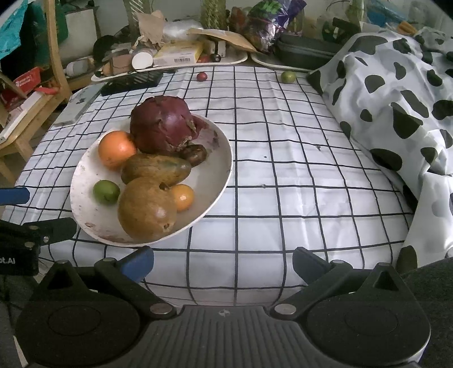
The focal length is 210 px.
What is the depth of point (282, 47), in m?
0.383
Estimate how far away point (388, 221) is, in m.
0.212
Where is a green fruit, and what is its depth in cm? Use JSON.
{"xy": [288, 76], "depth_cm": 37.5}
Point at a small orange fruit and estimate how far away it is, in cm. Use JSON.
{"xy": [183, 197], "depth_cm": 20.8}
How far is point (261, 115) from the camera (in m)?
0.321
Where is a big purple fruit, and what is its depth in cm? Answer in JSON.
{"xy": [164, 124], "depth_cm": 21.3}
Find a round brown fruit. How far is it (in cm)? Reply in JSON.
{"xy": [146, 208], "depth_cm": 15.3}
